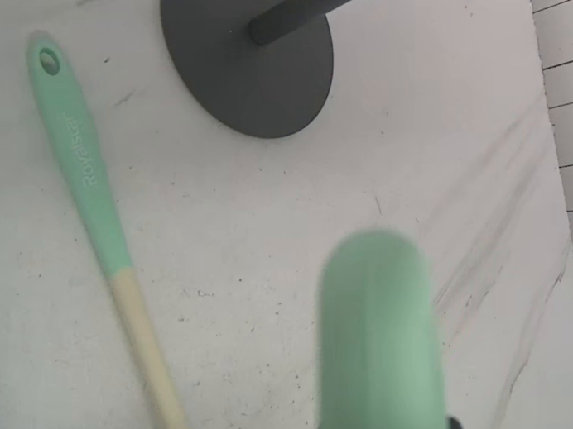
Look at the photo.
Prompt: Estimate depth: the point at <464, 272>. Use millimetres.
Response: 528 mm

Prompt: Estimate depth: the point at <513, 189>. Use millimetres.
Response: 610 mm

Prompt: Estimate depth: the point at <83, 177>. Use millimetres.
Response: 303 mm

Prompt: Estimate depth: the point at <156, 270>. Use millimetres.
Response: 327 mm

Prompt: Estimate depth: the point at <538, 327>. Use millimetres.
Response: 616 mm

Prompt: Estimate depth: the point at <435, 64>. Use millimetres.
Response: 528 mm

